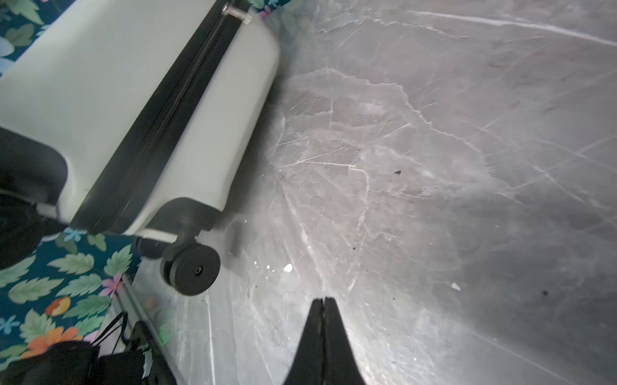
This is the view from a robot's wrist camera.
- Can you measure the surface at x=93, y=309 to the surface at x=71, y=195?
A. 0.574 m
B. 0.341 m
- A
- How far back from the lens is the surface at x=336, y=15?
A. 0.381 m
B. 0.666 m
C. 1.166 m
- A
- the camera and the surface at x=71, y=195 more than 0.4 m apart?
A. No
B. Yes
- A
